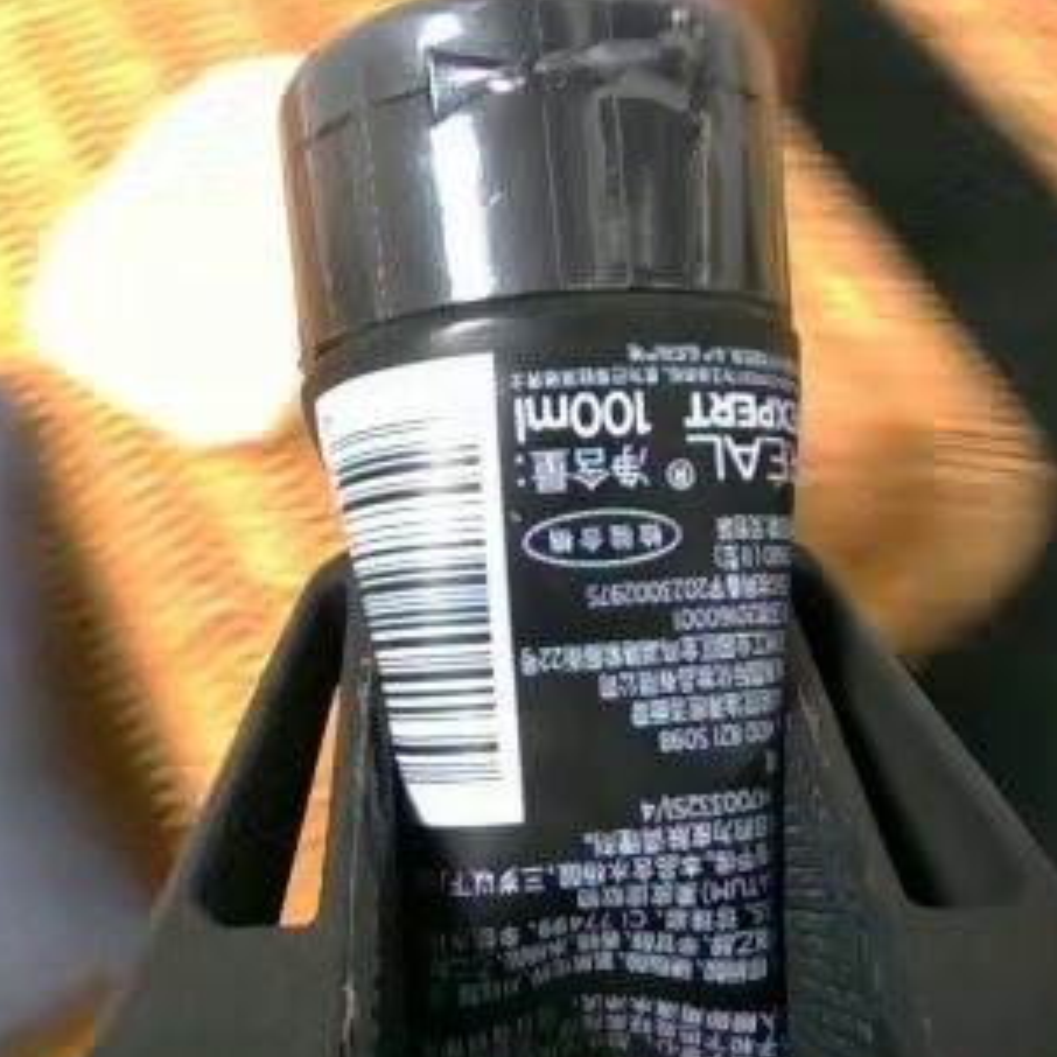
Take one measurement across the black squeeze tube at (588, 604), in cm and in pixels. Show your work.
True size ≈ 3.6 cm
Edges: (367, 624), (788, 587)
Apparent size = √((788 - 367)² + (624 - 587)²) = 423 px
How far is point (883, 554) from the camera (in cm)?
17.6
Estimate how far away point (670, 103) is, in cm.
8.8
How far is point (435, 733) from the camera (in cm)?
9.4
